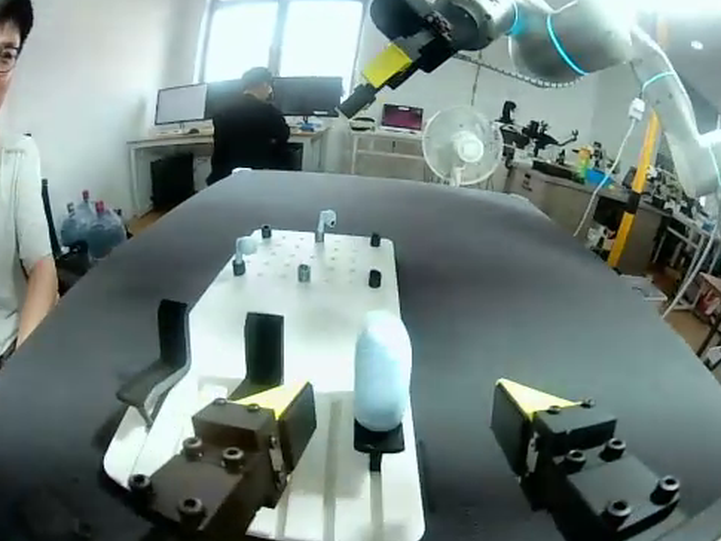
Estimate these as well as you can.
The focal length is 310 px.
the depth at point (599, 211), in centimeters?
139.6 cm

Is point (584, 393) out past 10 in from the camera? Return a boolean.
false

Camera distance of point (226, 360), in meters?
0.173 m

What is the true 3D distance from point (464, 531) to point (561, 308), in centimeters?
23.4 cm

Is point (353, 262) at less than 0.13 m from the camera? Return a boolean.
false

